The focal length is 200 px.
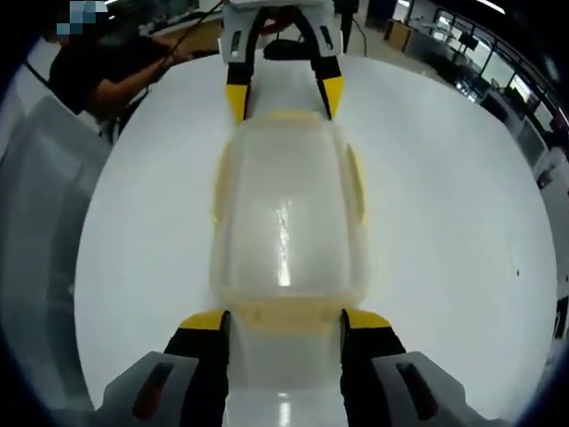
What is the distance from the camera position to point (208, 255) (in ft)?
0.446

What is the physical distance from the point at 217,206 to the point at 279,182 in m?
0.054

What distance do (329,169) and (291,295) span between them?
0.360 ft

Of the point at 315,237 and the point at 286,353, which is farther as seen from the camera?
the point at 315,237

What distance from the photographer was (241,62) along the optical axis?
0.457 feet

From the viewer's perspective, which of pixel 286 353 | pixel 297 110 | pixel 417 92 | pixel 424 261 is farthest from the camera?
pixel 417 92

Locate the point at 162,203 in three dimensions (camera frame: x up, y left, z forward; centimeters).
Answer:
(1.0, 11.0, 15.4)

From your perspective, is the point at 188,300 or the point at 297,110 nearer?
the point at 188,300

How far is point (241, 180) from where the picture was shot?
163 mm

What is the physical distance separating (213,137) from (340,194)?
14.0 centimetres

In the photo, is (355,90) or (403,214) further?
(355,90)

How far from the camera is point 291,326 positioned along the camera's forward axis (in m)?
0.116

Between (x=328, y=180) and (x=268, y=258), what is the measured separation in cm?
8.2

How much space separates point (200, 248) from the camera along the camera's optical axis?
0.138 m

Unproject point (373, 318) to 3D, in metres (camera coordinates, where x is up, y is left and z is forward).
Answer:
(-0.055, -0.047, 0.086)

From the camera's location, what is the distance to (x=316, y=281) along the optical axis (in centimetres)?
12.9

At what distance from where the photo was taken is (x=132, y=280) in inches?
4.86

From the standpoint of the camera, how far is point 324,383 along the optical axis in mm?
98

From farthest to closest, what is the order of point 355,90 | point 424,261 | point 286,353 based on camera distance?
point 355,90 > point 424,261 > point 286,353

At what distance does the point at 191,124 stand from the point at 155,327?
21.4cm

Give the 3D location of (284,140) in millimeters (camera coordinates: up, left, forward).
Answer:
(71, -1, 183)

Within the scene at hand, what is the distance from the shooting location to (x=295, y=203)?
0.154 meters

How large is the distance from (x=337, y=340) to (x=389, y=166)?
0.165 meters
